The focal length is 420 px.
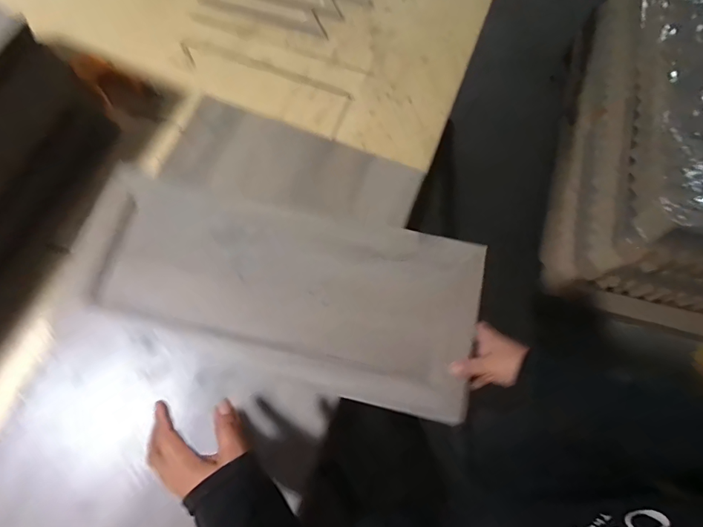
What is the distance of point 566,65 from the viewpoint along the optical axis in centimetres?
155.9

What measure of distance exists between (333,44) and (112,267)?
0.48 meters

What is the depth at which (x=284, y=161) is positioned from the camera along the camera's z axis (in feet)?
2.03

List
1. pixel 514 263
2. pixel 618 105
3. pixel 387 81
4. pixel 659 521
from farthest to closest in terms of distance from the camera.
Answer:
pixel 514 263
pixel 618 105
pixel 387 81
pixel 659 521

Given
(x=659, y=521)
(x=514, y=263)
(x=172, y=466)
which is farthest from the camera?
(x=514, y=263)

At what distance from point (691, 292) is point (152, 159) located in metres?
1.29

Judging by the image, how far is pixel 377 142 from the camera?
64.4 cm

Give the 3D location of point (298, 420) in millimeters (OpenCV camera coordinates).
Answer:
(-65, 195, 523)

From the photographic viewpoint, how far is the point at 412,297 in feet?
1.84

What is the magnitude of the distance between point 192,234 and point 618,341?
1.49m

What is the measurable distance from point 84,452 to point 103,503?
2.51 inches

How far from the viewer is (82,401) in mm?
535

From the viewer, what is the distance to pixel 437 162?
150.4 centimetres

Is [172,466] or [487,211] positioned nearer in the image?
[172,466]

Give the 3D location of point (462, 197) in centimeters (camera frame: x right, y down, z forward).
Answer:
(41.2, -24.1, 151.2)

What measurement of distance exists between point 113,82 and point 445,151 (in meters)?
1.09

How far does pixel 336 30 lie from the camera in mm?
702

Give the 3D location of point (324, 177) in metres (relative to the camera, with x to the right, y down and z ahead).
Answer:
(-0.038, -0.125, 0.607)

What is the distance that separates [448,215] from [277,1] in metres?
0.99

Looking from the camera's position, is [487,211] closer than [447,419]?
No

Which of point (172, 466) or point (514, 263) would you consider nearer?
point (172, 466)

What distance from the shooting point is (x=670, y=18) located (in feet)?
3.23

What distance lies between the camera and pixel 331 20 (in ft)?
2.32
